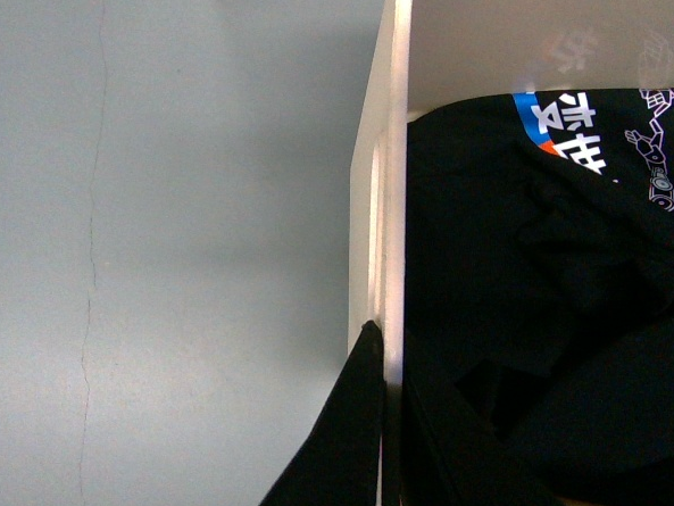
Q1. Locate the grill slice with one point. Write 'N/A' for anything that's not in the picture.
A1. N/A

Q2. Measure how far the spot at (52, 5) and the spot at (555, 183) are from each other. Answer in cm. Leave out the unit.
A2. 40.4

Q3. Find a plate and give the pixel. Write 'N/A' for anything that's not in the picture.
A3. N/A

Q4. Estimate how far the spot at (292, 342) lies from the spot at (63, 134) in the physical scene. Answer in cm. Leave out the unit.
A4. 24.0

Q5. At which pixel can you see the black garment, and how far away, in cm? Write 'N/A' for anything that's not in the picture.
A5. (517, 315), 27.1 centimetres

